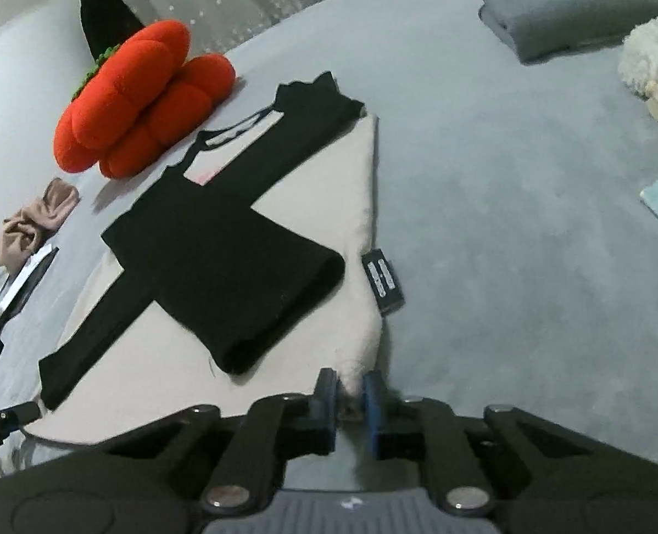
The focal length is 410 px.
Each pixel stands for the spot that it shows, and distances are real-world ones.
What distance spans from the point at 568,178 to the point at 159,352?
0.909 ft

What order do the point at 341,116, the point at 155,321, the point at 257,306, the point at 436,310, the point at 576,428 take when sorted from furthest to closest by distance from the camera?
the point at 341,116 > the point at 155,321 > the point at 257,306 > the point at 436,310 > the point at 576,428

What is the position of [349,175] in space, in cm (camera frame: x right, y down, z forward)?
(1.4, -6.5, 28.2)

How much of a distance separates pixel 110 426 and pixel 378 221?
0.695ft

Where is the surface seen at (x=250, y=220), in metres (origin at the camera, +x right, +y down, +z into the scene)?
(-0.057, -0.034, 0.292)

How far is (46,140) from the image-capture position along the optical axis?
185.4 centimetres

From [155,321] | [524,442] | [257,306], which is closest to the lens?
[524,442]

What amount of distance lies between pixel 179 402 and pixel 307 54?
662 millimetres

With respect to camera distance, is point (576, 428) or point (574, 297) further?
point (574, 297)

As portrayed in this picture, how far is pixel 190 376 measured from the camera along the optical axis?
21.4 cm

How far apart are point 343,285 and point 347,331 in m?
0.037

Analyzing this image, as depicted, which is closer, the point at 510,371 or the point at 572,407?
the point at 572,407

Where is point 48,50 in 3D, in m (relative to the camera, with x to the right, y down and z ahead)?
(-1.787, -1.377, 1.844)

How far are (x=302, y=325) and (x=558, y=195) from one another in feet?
0.472

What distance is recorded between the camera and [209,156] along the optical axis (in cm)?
50.6

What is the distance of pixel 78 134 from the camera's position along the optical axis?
0.606 metres

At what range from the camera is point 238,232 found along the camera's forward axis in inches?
11.39

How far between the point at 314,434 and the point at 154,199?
47.1 cm

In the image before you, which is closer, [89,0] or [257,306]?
[257,306]

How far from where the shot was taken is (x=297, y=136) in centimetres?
37.0

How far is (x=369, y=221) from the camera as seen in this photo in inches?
9.26

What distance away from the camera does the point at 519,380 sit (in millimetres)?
130

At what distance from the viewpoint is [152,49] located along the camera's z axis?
0.602 m
